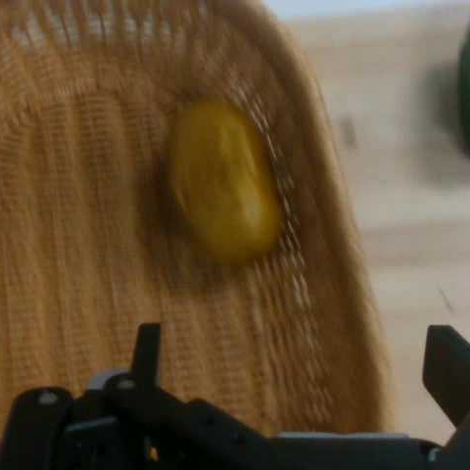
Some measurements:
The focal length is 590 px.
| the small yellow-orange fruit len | 4 in. |
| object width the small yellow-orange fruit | 2 in. |
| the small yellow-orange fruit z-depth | 12 in. |
